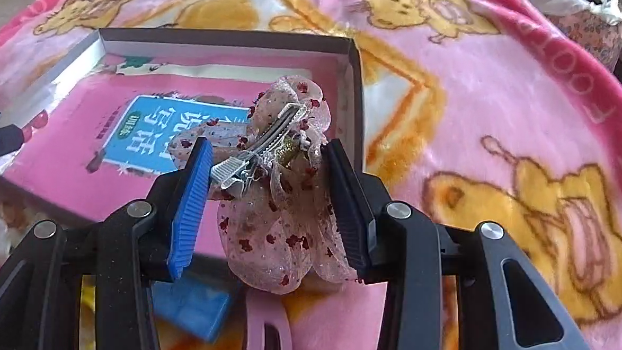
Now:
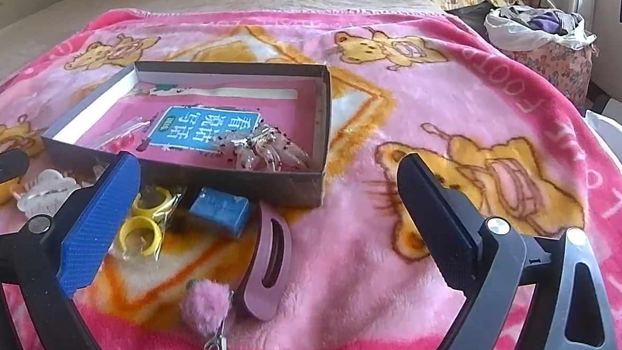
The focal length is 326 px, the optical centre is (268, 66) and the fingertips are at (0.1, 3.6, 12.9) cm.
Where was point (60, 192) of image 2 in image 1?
out of view
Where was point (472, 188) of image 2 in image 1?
[545, 258]
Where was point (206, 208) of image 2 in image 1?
[166, 301]
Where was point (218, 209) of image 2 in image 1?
[182, 306]
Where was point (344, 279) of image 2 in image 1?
out of view
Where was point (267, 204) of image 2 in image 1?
[259, 297]
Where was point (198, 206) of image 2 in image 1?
[155, 296]
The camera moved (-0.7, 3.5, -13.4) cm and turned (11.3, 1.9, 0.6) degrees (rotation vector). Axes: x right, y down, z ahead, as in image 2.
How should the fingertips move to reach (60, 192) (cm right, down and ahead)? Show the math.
Match in image 1: out of view, so can't triangulate
Depth ≈ 24.0 cm
Right of the camera ≈ -19.2 cm
Down from the camera ≈ 11.6 cm
Offset = (right, down, depth) − fingertips = (-19.2, 11.6, 24.0) − (0.1, 3.6, 12.9) = (-19.3, 8.0, 11.1) cm
Between the fingers? no
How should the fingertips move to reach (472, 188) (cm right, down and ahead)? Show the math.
Match in image 1: (545, 258)
Lens distortion: too large to triangulate
Depth ≈ 23.6 cm
Right of the camera ≈ 18.4 cm
Down from the camera ≈ 10.9 cm
Offset = (right, down, depth) − fingertips = (18.4, 10.9, 23.6) − (0.1, 3.6, 12.9) = (18.3, 7.3, 10.7) cm
Between the fingers? no
